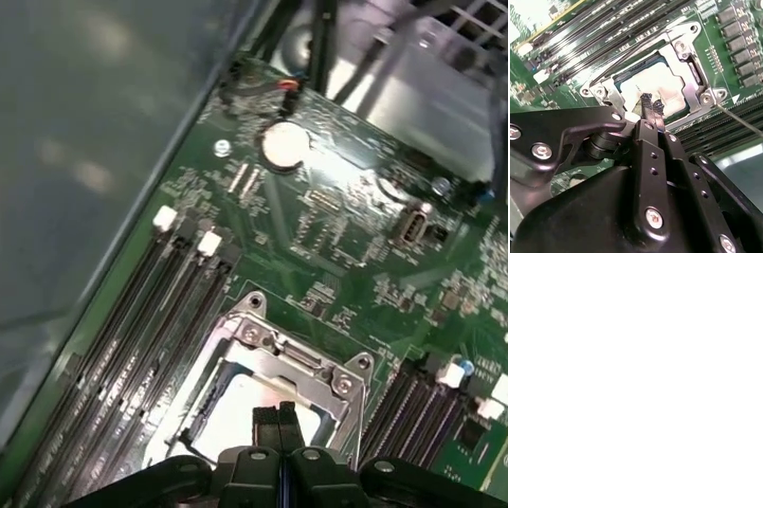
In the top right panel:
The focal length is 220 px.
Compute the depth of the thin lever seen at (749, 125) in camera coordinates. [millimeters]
Roughly 185 mm.
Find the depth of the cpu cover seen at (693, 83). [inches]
Roughly 6.6 in.
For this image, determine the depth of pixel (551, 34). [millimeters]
Roughly 153 mm.
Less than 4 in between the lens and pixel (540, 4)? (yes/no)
no
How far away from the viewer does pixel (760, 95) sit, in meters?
0.177 m.
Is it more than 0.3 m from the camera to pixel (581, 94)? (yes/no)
no
